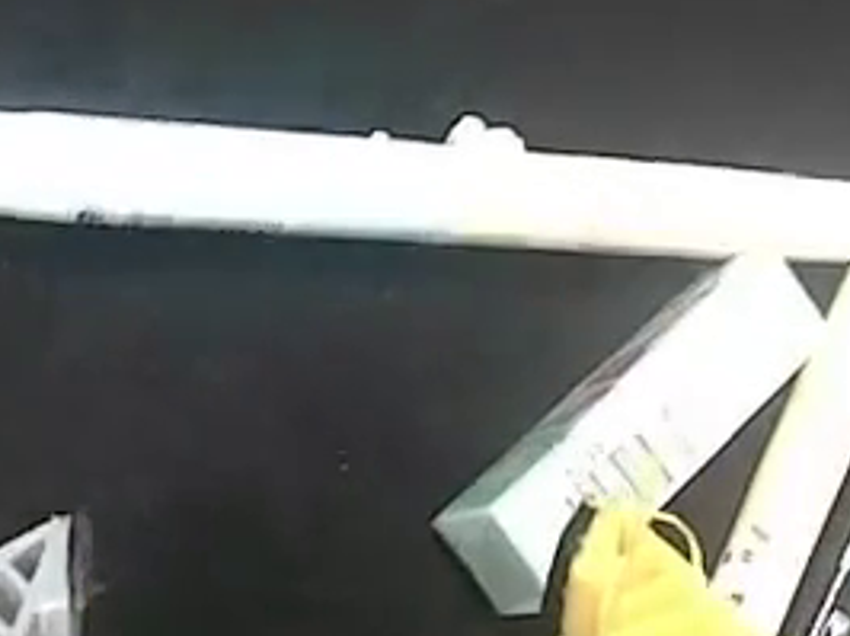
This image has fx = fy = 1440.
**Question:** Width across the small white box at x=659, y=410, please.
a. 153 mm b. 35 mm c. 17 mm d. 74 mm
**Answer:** c.

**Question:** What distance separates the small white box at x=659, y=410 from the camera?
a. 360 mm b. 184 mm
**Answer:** b.

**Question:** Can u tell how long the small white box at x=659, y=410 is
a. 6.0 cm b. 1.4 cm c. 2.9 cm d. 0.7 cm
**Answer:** a.

